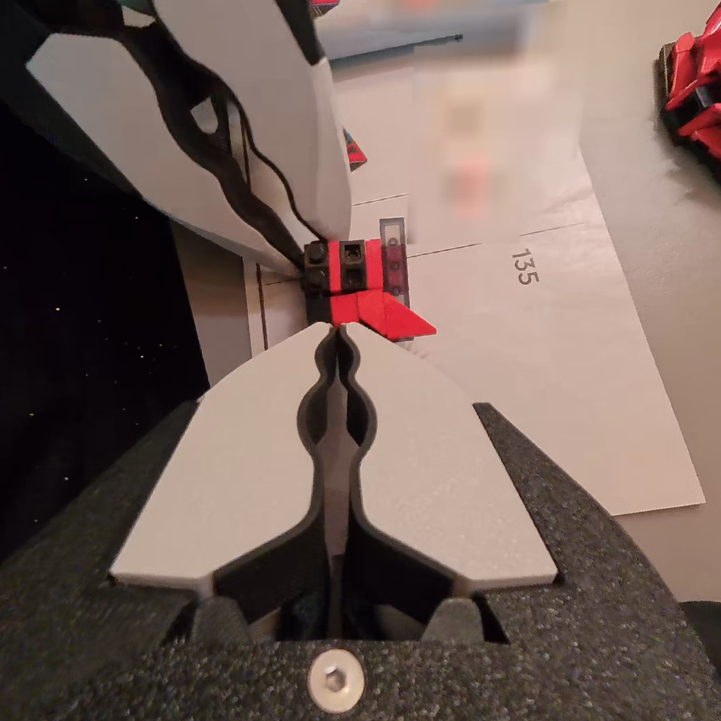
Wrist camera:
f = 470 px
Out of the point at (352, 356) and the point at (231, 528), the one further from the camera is the point at (352, 356).
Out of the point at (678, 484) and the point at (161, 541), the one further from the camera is the point at (678, 484).
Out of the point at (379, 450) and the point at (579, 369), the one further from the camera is the point at (579, 369).
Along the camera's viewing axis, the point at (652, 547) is 13.4 cm out.
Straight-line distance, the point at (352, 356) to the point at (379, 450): 3.5 cm.
